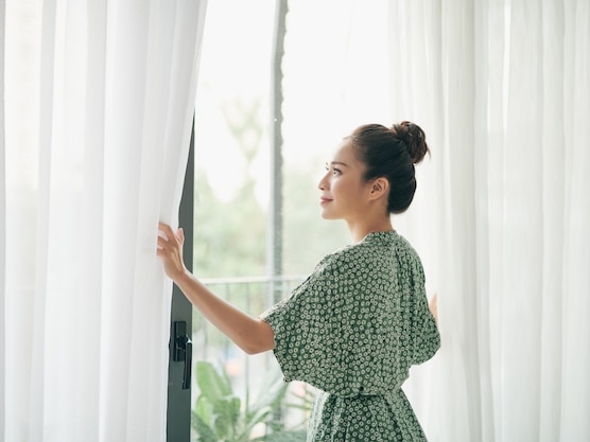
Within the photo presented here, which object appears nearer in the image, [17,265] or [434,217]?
[17,265]

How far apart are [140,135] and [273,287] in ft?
3.10

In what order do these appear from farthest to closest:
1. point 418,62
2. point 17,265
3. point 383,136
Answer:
point 418,62, point 383,136, point 17,265

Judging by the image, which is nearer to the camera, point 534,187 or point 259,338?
point 259,338

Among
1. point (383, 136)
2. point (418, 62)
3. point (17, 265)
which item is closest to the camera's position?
point (17, 265)

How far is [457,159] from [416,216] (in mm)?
217

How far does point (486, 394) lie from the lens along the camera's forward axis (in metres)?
2.06

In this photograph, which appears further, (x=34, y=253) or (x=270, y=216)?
(x=270, y=216)

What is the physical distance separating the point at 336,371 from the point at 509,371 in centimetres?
81

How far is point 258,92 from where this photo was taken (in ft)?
7.13

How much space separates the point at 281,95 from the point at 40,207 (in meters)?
1.04

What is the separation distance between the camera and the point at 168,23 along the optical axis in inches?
61.0

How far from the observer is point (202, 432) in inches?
79.9

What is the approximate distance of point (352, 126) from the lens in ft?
7.08

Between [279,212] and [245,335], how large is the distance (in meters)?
0.84

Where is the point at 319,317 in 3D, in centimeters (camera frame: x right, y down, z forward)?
(6, 23, 156)

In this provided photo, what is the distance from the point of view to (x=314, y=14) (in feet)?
7.50

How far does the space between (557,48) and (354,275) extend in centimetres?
109

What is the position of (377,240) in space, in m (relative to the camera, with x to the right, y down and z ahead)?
(0.21, 0.05, 1.68)

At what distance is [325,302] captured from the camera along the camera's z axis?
157 cm

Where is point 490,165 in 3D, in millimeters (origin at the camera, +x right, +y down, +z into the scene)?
(625, -176, 2097)

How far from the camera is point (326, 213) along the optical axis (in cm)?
175

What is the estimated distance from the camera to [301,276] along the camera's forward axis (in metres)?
2.36
